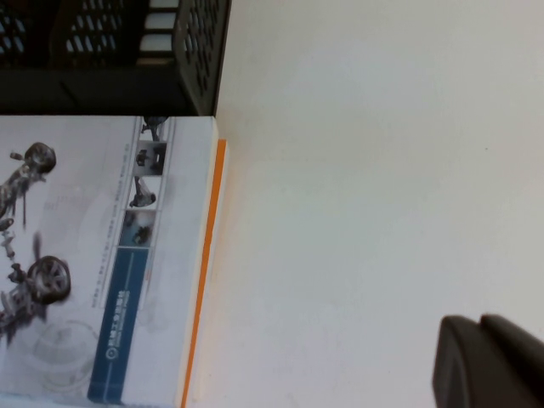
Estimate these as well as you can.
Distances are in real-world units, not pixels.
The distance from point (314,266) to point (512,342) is 10.4 in.
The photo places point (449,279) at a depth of 13.9 in.
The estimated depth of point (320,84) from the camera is 16.6 in.
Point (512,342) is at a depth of 3.9 in.
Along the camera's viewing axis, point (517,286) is 13.6 in out.
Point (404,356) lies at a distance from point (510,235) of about 4.5 in.
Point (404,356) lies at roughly 13.3 in from the camera.
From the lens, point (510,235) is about 14.1 in away.
